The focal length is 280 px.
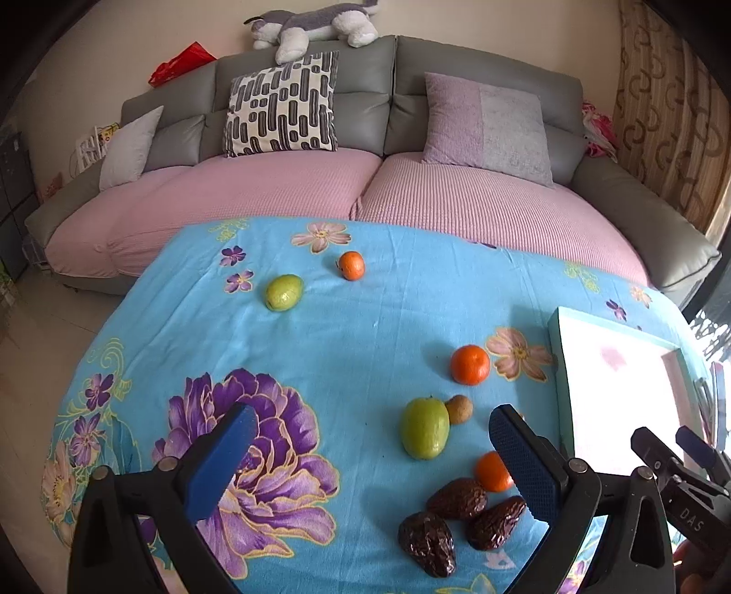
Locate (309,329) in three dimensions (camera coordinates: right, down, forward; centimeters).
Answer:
(-6.5, 0.8, 29.3)

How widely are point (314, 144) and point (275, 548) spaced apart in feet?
3.00

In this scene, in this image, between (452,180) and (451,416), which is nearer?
(451,416)

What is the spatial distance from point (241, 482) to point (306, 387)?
0.347 ft

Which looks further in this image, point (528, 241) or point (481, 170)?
point (481, 170)

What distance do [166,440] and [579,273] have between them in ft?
2.02

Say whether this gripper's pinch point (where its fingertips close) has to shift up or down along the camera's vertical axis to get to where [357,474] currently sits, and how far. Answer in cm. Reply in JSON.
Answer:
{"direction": "down", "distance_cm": 8.5}

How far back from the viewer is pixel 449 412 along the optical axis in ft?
0.73

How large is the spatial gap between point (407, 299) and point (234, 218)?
0.41m

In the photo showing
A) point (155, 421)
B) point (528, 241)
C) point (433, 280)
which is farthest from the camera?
point (528, 241)

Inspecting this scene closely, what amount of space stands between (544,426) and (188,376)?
358 millimetres

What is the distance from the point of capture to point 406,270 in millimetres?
360

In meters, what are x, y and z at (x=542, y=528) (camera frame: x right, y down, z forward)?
(0.147, 0.176, 0.156)

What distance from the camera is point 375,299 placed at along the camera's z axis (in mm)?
326

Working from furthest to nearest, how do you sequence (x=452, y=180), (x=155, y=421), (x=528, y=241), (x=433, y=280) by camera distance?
(x=452, y=180) → (x=528, y=241) → (x=433, y=280) → (x=155, y=421)

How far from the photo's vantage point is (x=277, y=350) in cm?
27.3

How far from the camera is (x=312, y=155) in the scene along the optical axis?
2.294ft

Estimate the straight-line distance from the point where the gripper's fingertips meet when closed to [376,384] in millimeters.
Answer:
125

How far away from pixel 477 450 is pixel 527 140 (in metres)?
0.84

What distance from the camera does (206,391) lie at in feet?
0.76

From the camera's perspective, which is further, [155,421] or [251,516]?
[155,421]

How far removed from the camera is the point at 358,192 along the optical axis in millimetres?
621

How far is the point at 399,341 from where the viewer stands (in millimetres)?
288

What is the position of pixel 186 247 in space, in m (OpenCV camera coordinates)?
(-0.308, -0.125, 0.384)

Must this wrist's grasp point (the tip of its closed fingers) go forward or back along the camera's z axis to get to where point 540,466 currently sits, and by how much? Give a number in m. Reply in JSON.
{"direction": "back", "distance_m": 0.066}

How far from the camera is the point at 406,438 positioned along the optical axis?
201 mm

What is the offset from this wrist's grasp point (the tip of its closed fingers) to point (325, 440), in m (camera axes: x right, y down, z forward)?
(-0.036, 0.062, 0.084)
